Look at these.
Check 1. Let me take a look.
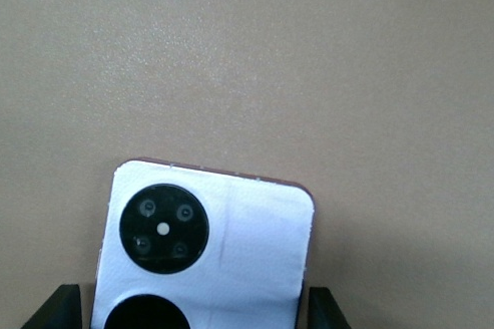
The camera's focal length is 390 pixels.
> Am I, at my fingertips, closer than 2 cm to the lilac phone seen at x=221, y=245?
No
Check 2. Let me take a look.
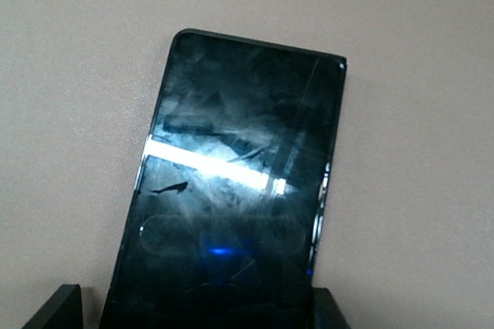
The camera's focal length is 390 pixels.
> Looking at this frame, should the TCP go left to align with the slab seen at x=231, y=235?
No
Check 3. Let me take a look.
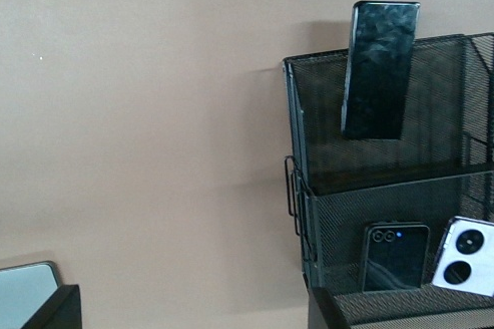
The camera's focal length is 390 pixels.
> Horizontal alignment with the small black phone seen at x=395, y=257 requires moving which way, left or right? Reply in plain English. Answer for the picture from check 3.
Right, I think.
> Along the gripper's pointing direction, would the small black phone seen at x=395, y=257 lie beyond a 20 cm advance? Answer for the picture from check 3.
Yes
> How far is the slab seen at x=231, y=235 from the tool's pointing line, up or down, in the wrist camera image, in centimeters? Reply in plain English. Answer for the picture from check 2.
3.3 cm up in the wrist view.
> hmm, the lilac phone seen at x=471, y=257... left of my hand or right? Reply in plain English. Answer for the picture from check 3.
The lilac phone seen at x=471, y=257? right.
